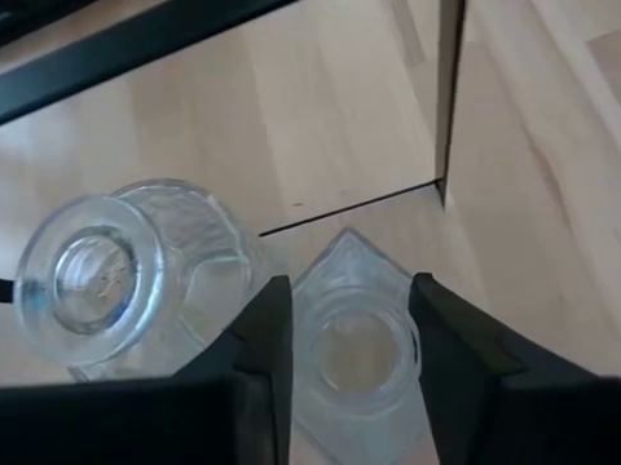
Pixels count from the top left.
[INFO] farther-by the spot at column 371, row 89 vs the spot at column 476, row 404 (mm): 184
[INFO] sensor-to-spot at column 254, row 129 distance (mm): 270
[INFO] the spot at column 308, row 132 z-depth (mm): 259
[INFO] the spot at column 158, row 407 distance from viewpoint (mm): 35
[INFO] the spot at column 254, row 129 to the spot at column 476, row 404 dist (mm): 231
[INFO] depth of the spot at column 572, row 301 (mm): 201
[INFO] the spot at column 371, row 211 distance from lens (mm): 237
